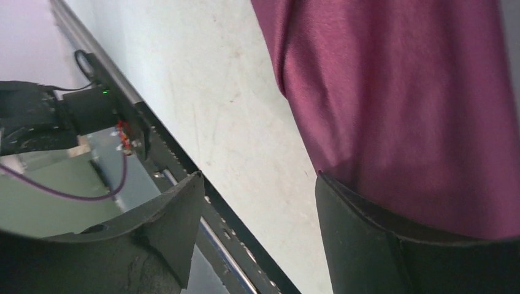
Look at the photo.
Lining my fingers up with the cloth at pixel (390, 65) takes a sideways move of 5.5 cm to the right.
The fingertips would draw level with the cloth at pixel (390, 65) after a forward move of 1.5 cm.
